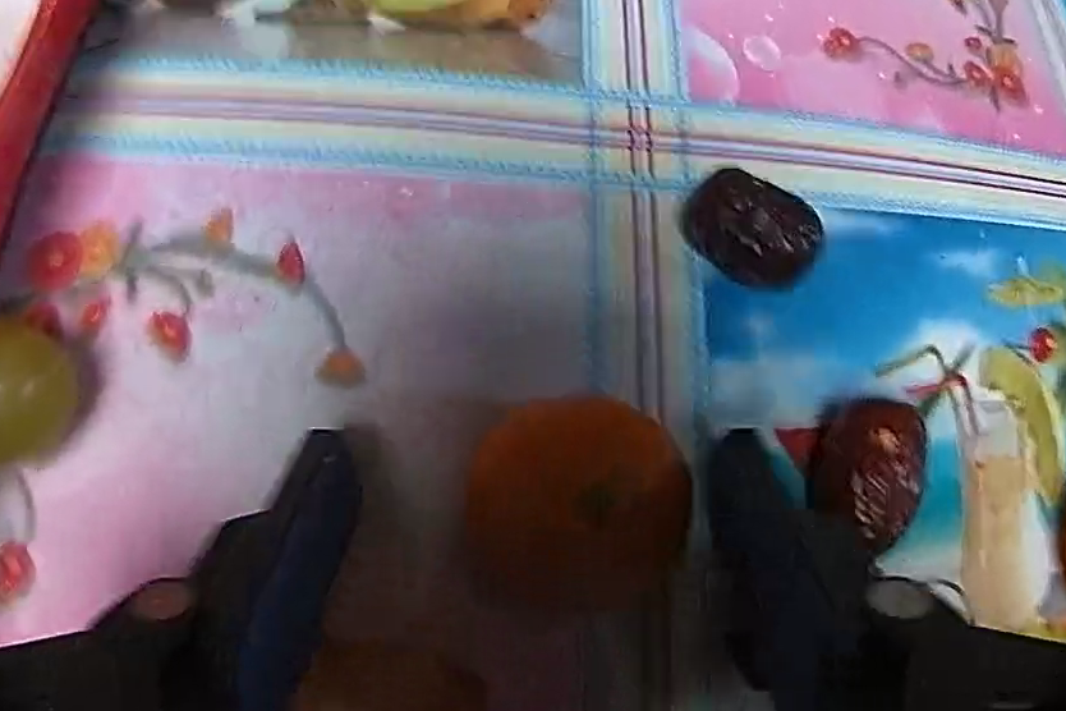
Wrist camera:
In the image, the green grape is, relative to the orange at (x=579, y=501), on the left.
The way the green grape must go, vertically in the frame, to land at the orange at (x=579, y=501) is down.
